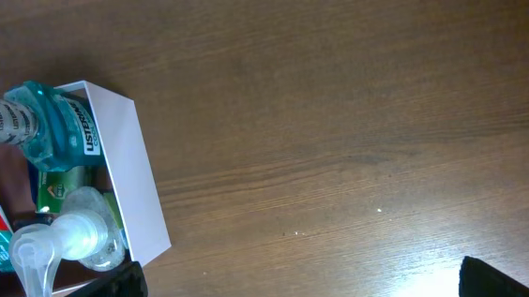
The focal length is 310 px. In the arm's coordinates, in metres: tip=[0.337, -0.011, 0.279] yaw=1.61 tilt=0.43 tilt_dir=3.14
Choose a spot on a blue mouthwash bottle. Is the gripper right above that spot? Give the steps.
Blue mouthwash bottle: pixel (44, 121)
Going straight down, the gripper lands at: (287, 196)
Offset right in the picture ≈ -0.198 m
Offset up in the picture ≈ 0.072 m
Picture right, in the arm's axes = (cos(yaw), sin(yaw)) = (cos(1.61), sin(1.61)) = (-0.039, 0.999)
Picture up, in the arm's axes = (-sin(yaw), cos(yaw)) = (-0.999, -0.039)
Move = offset right · picture right + offset up · picture up = -0.198 · (-0.039, 0.999) + 0.072 · (-0.999, -0.039) = (-0.064, -0.201) m
Target = tip + move = (0.337, -0.011) + (-0.064, -0.201) = (0.273, -0.212) m
Length of the move = √((-0.064)² + (-0.201)²) = 0.211 m
Lined up (within 0.02 m)? 0.211 ≥ 0.02, so no
